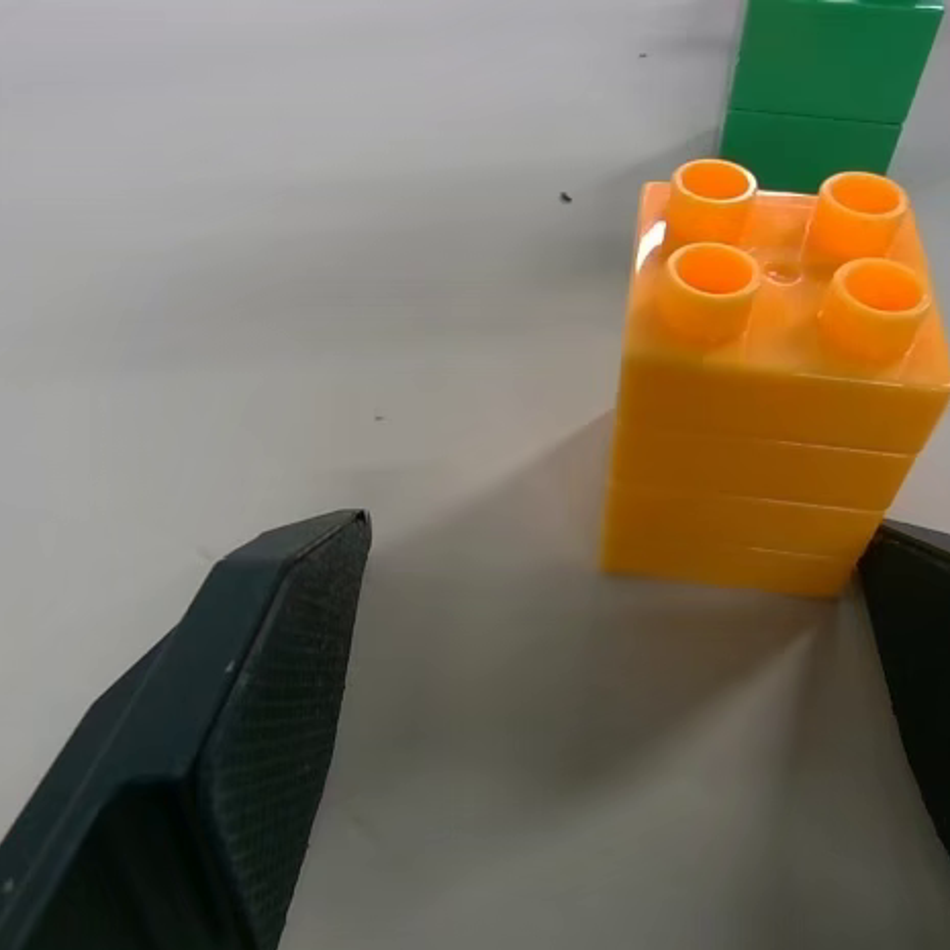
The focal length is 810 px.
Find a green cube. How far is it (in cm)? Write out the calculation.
Pixel: (838, 60)
Edge pixels: (738, 61), (924, 61)
Apparent size = 924 − 738 = 186 px
Actual size ≈ 3.1 cm
Depth = focal length × actual size / apparent size = 810 × 3.1 / 186 = 13.5 cm
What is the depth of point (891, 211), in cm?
8.3
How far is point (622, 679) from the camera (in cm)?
9.9
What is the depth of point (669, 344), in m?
0.077
